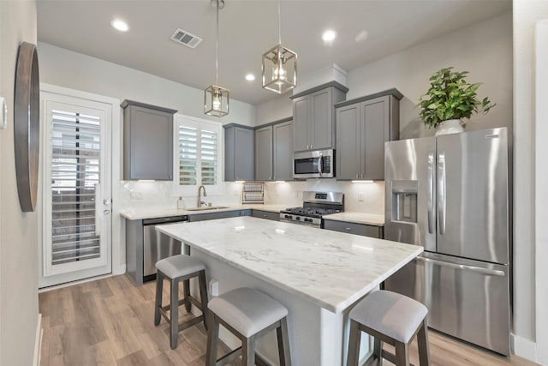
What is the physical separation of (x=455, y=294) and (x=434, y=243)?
45cm

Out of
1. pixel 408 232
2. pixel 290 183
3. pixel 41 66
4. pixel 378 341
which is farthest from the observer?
pixel 290 183

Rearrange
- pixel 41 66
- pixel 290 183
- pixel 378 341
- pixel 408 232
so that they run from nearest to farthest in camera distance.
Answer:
pixel 378 341 < pixel 408 232 < pixel 41 66 < pixel 290 183

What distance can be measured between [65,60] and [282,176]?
344cm

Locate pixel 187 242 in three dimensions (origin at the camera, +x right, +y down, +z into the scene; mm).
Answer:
(-621, 426, 1791)

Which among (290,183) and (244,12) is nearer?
(244,12)

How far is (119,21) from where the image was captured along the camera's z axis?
2684 millimetres

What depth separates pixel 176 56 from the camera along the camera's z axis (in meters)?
3.38

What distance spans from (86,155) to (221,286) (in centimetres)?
270

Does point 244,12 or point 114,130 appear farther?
point 114,130

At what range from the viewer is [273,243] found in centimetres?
172

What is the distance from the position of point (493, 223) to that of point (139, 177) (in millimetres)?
4042

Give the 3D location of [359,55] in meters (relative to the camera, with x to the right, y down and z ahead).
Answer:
(1.16, -1.74, 3.38)

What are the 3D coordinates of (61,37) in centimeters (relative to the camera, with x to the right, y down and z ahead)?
(-252, -172, 294)

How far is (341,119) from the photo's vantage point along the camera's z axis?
11.7 ft

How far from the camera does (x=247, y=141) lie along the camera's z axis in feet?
16.4

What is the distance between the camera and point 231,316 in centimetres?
136

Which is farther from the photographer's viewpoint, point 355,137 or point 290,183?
point 290,183

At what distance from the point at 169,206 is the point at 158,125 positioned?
51.7 inches

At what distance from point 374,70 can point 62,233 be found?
470 cm

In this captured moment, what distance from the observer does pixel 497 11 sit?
2527 mm

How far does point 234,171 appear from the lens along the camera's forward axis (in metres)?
4.81

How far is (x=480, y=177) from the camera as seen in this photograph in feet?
6.84
